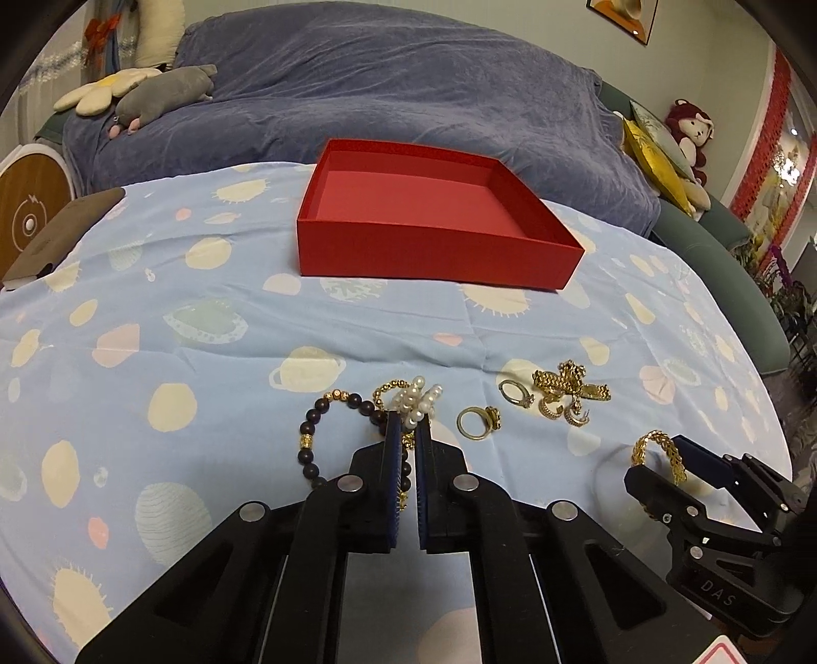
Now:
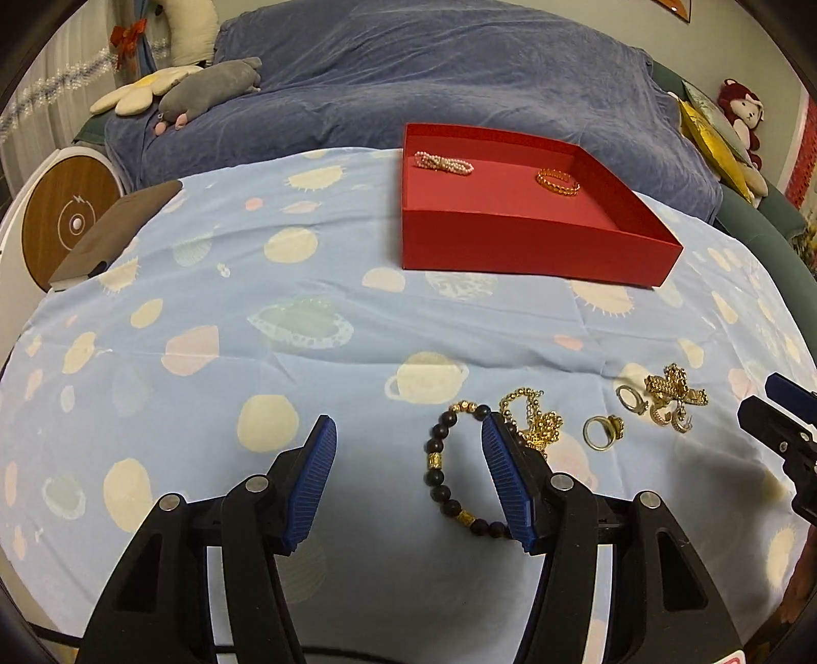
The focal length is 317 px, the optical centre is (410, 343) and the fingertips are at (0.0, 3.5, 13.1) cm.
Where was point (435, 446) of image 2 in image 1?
[307, 428]
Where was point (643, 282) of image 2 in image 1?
[543, 285]
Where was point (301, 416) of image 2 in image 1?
[198, 402]
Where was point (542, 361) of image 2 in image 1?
[417, 356]
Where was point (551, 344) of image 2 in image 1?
[429, 340]
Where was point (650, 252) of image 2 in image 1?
[552, 256]
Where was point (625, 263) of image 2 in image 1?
[526, 267]
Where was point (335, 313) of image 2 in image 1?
[235, 313]
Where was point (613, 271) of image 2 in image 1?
[513, 275]
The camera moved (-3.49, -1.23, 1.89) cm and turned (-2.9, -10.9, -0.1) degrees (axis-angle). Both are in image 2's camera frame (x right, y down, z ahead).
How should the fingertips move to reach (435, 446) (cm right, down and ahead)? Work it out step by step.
In image 1: (307, 428)
Lens distortion: too large to triangulate
Depth ~ 14.4 cm
Right of the camera ~ 1.2 cm
Down from the camera ~ 4.9 cm
From the fingertips = (right, down, depth) - fingertips = (1.2, 4.9, 14.4) - (0.0, 3.5, 13.1) = (1.2, 1.4, 1.3) cm
Is that point where the fingertips would close? maybe
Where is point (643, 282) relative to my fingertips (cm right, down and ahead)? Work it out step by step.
In image 1: (543, 285)
Lens distortion: too large to triangulate
Depth ~ 22.3 cm
Right of the camera ~ 20.8 cm
Down from the camera ~ -5.4 cm
From the fingertips = (right, down, depth) - fingertips = (20.8, -5.4, 22.3) - (0.0, 3.5, 13.1) = (20.8, -8.9, 9.2) cm
Is that point where the fingertips would close? no
